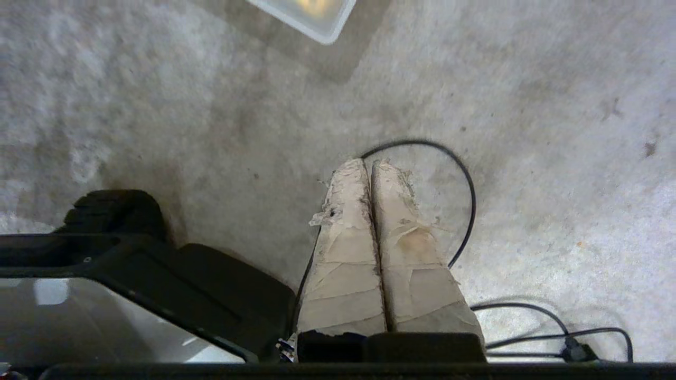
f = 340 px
Prompt: Is point (576, 140) less than 90 centimetres from the camera? Write 1 for yes and 0 for no.
Response: 1

Prompt: how far apart point (489, 109) and point (310, 58)
Use cm. Digits only.
Response: 24.0

Prompt: what depth is point (299, 134) at
Use cm. Digits only.
Response: 46.1

Prompt: I'd like the distance from the camera to point (465, 194). Use cm. Digits only.
Response: 47.5

Prompt: Is point (40, 173) nearer the camera than point (310, 58), or is it the reverse?
Response: point (310, 58)

Prompt: Could you work out the distance between point (465, 194) and point (299, 134) (cm)? Digits only.
Response: 24.5

